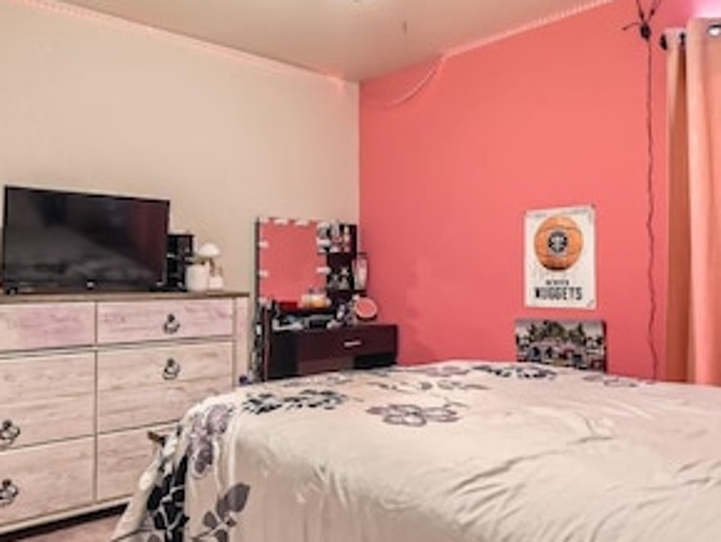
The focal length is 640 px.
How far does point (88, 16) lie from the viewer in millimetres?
3329

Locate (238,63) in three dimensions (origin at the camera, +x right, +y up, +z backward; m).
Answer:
(-0.73, 1.26, -3.91)

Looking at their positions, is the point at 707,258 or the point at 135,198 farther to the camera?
the point at 135,198

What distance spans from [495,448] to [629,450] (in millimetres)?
271

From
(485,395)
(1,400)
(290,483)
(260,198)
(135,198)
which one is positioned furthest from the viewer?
(260,198)

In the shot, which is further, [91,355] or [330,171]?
[330,171]

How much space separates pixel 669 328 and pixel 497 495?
208 cm

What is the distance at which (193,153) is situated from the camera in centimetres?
372

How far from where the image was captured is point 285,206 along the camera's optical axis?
4.13 m

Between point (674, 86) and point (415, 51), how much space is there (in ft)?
5.29

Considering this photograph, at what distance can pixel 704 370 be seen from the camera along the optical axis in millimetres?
2652

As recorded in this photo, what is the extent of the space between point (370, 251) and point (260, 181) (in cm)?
93

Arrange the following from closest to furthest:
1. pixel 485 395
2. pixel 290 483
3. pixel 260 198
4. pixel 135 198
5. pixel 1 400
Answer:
pixel 290 483
pixel 485 395
pixel 1 400
pixel 135 198
pixel 260 198

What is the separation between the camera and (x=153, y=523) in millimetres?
1744

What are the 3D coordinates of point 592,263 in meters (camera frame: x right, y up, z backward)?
(1.19, 0.04, -3.18)

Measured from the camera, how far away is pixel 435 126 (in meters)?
3.99

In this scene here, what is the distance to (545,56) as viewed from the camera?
3377 millimetres

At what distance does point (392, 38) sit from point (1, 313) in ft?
8.08

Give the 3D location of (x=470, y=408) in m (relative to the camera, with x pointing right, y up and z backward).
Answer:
(0.30, -0.37, -1.68)

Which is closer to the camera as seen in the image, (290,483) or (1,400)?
(290,483)

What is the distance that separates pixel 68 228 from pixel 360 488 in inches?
92.0

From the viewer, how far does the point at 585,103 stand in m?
3.20

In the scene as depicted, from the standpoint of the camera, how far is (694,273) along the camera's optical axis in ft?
8.81
